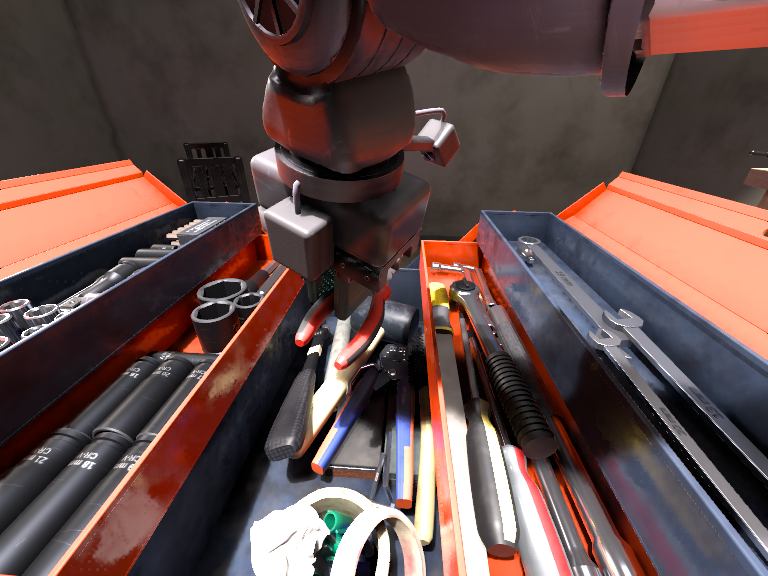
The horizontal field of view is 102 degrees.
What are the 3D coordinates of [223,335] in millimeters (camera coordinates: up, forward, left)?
(-44, 290, 149)

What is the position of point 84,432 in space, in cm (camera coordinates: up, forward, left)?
(-9.5, 20.6, 19.8)

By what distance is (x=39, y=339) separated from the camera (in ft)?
0.608

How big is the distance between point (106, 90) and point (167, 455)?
10.723ft

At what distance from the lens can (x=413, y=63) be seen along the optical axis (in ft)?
6.922

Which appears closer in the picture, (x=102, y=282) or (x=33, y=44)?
(x=102, y=282)

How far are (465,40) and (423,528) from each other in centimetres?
29.3

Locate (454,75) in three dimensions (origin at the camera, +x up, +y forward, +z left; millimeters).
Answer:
(1451, 2127, -481)

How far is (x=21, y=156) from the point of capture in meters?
1.872

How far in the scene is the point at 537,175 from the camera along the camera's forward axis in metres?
2.401

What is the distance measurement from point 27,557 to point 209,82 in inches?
112.36

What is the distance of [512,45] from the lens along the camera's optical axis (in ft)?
0.268

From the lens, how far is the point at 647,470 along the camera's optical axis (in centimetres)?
13.3

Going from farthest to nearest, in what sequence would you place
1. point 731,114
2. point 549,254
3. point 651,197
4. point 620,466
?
1. point 731,114
2. point 549,254
3. point 651,197
4. point 620,466

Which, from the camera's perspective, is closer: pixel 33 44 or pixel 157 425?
pixel 157 425

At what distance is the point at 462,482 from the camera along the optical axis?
19.3 centimetres

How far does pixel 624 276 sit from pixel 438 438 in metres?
0.228

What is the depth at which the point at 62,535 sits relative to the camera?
15.0 centimetres

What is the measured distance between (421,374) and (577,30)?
324 millimetres

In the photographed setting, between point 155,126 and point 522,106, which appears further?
point 155,126

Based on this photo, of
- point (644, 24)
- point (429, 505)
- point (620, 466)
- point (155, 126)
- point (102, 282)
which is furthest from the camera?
point (155, 126)

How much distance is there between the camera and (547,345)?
8.93 inches

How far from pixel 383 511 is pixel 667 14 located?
0.267 m
